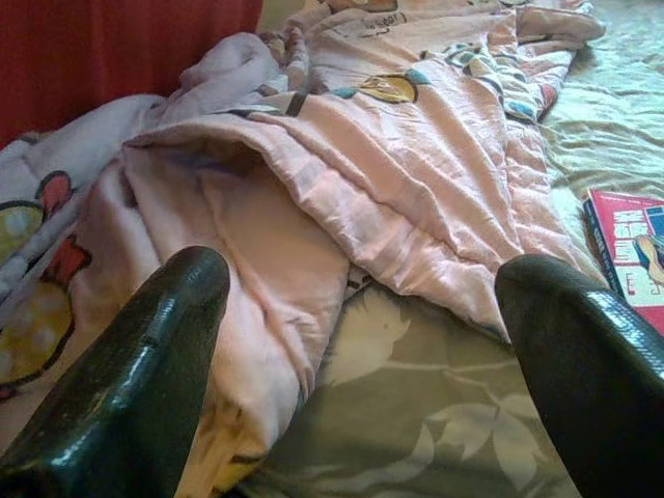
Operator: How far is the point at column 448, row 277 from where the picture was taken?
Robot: ~0.277 m
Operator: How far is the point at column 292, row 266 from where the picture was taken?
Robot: ~0.263 m
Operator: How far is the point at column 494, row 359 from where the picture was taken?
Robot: ~0.272 m
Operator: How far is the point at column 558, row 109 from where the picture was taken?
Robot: ~0.565 m
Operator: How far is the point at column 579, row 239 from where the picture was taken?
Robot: ~0.363 m
